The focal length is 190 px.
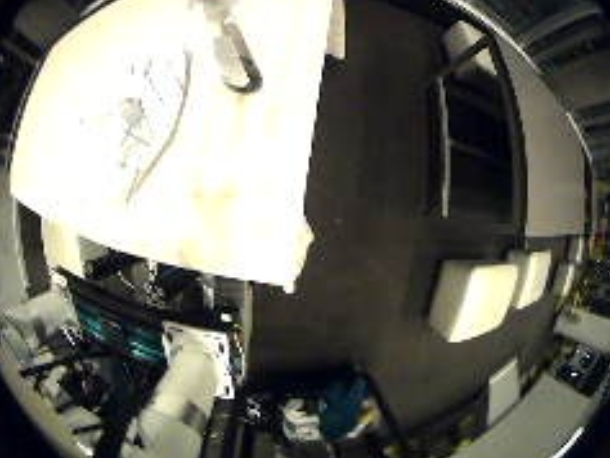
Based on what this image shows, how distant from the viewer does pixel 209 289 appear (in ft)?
2.21

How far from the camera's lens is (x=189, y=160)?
0.33m

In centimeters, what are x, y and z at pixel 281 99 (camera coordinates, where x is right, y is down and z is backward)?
(-4.8, -25.4, -33.2)

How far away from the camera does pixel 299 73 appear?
0.33 metres

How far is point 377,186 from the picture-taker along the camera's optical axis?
1.04 m

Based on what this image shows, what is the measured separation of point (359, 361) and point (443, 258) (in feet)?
2.95

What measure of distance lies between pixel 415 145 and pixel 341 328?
1220mm

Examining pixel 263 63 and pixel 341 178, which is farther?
pixel 341 178

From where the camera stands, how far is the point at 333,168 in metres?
1.01

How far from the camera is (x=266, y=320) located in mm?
1045

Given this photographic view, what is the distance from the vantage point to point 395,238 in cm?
108.5

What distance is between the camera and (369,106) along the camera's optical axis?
996 millimetres

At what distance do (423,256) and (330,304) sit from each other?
2.151ft

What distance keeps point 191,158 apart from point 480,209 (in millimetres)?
1744

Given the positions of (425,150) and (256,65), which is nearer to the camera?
(256,65)

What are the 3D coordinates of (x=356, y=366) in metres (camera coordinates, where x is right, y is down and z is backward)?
(0.322, 0.912, -1.113)

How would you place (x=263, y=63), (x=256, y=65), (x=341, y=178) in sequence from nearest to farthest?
(x=256, y=65) → (x=263, y=63) → (x=341, y=178)

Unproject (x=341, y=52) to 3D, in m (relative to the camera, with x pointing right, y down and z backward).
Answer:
(0.165, -0.828, -0.686)

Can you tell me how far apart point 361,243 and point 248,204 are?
0.83 m

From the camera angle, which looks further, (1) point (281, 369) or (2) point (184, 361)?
(1) point (281, 369)

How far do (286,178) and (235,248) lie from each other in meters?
0.16

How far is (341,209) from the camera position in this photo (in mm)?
1032

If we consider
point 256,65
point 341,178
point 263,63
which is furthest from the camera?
point 341,178
